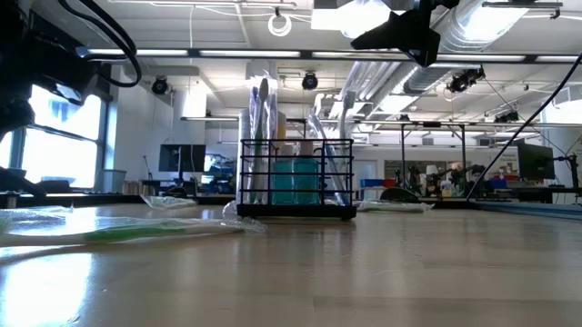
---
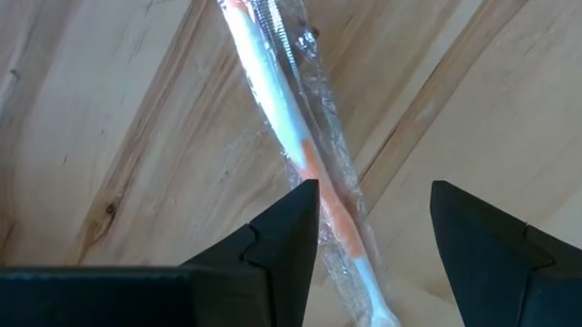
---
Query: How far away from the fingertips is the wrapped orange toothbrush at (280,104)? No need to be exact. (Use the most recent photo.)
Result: 5 cm
